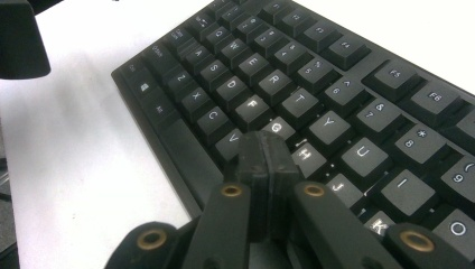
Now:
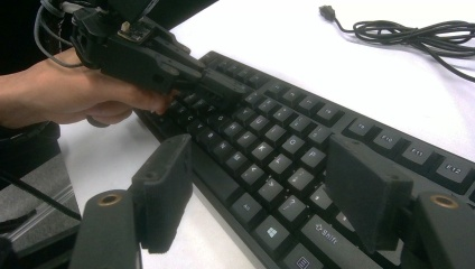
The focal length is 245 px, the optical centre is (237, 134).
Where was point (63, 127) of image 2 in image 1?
[8, 87]
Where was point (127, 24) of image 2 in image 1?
out of view
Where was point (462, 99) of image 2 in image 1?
out of view
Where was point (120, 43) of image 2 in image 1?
out of view
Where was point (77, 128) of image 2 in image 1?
[29, 93]
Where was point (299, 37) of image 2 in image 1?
out of view
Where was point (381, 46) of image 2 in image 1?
out of view
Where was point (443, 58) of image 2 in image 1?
out of view
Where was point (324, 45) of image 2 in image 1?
out of view
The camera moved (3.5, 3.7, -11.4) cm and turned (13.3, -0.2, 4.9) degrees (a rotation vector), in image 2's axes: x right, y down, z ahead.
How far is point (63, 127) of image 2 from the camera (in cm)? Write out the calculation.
In image 1: (8, 87)
Lens distortion: small
Without the rotation = (8, 87) rotated by (-13.3, 0.2, -4.9) degrees = (11, 164)
Disparity in x = 11 - 63 = -52 px
Pixels from centre = 11 - 237 = -226 px
Depth = (focal length * move right - pixels from centre * move ahead) / disparity = (245 * 3.5 - (-226) * (-11.4)) / (-52) = (857.5 - 2576.4) / (-52) = -1718.9 / (-52) = 33.1 cm
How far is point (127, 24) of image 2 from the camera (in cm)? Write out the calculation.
In image 1: out of view, so can't triangulate
Estimated depth ~ 18.7 cm
